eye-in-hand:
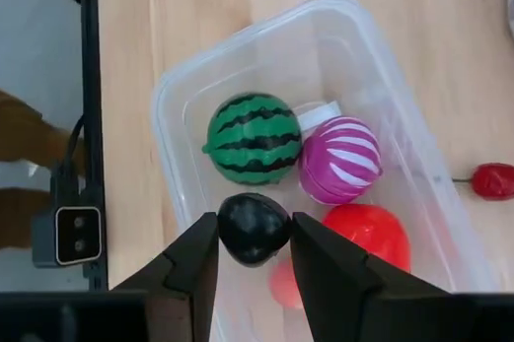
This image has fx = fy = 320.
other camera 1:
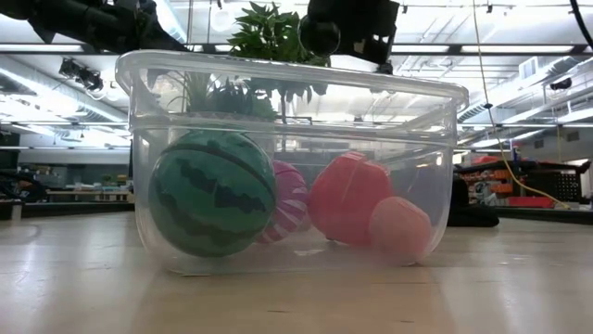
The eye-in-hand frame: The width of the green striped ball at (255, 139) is six centimetres.
